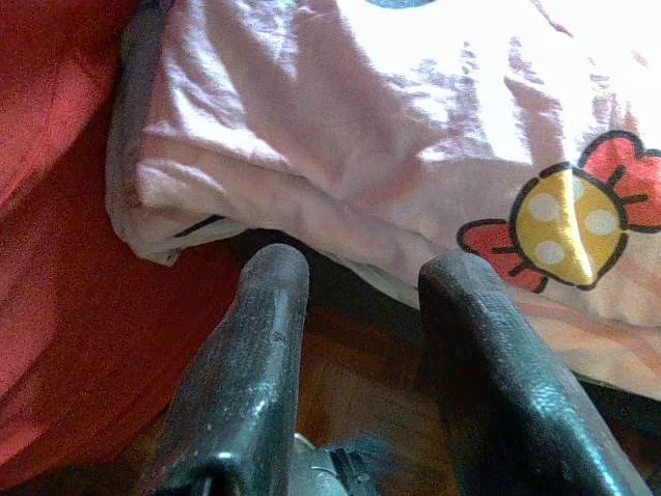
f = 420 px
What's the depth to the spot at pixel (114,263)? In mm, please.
393 mm
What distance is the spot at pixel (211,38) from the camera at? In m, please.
0.239 m
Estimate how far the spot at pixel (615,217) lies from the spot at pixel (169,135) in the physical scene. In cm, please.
25.2 cm
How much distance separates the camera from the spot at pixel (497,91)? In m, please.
0.218 m
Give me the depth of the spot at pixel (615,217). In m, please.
0.225 m
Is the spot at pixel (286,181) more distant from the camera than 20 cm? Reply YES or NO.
YES
